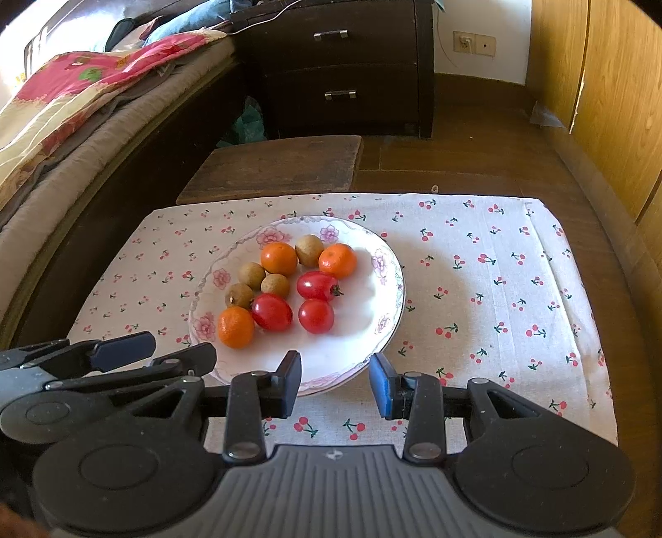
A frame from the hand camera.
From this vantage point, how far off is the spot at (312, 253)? 27.8 centimeters
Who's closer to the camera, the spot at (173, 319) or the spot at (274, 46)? the spot at (173, 319)
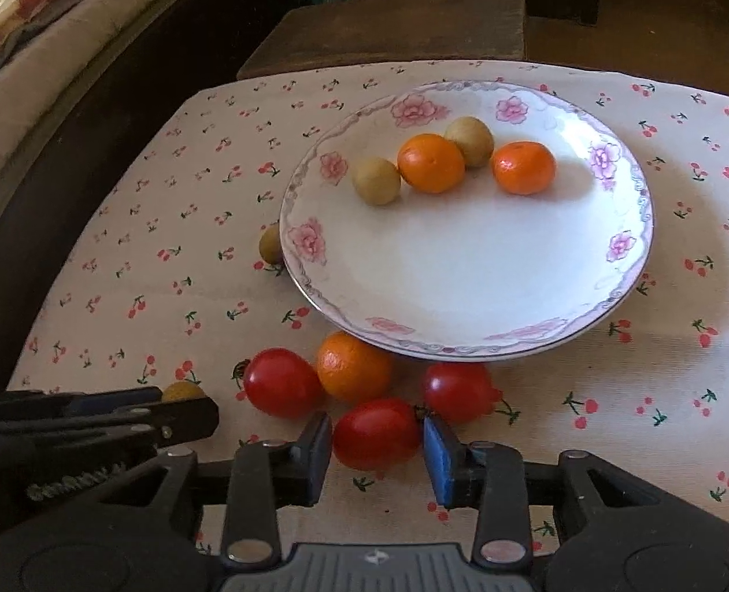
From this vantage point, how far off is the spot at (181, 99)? 44.1 centimeters
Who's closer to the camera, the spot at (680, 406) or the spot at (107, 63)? the spot at (680, 406)
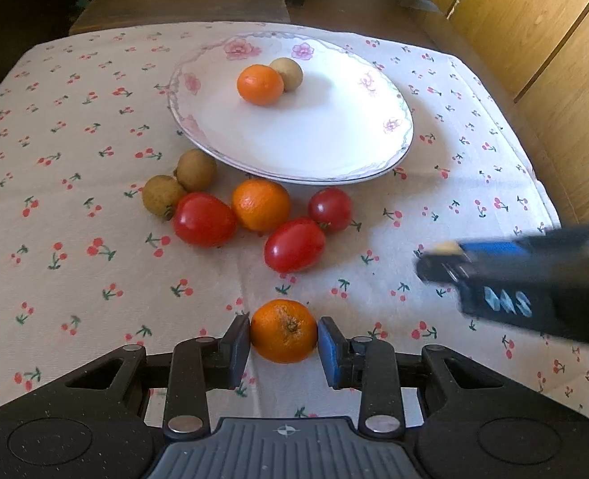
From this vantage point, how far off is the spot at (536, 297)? 8.9 centimeters
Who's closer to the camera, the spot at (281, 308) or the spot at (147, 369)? the spot at (147, 369)
